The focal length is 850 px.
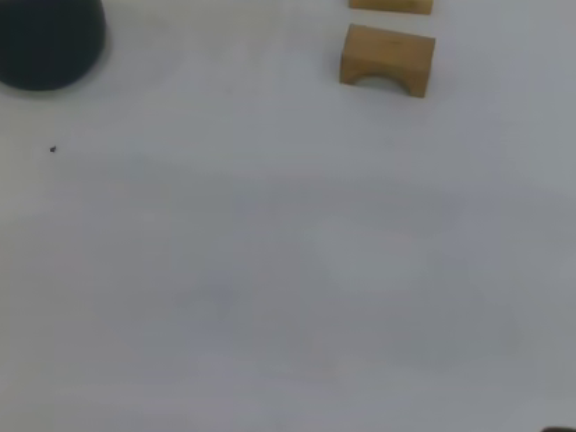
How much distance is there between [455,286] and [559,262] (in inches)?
2.68

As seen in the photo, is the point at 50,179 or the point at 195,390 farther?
the point at 50,179

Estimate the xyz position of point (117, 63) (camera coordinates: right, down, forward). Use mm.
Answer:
(-118, -106, 602)

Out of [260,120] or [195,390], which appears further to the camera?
[260,120]

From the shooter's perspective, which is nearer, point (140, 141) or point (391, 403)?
point (391, 403)

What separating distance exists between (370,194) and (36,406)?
9.37 inches

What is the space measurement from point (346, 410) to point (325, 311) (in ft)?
0.204

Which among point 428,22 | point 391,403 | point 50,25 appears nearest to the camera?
point 391,403

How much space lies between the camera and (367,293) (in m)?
0.510

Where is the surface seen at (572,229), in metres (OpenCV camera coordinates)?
(0.180, 0.008, 0.532)

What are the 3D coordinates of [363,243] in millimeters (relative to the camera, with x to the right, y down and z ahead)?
(47, 17, 528)

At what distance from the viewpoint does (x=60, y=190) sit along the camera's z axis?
1.799 feet

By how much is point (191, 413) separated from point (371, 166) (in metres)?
0.199

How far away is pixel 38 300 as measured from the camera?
1.670 ft

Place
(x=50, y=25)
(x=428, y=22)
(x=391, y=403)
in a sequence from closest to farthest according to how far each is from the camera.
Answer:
(x=391, y=403), (x=50, y=25), (x=428, y=22)

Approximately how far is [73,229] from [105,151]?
61 mm

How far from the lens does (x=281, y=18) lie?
62.4cm

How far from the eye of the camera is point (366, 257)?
52.3cm

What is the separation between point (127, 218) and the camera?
0.538 meters

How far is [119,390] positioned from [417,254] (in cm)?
19.6

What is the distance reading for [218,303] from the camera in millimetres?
507

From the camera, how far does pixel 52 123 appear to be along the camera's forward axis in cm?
57.6

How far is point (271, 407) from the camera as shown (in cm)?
47.3
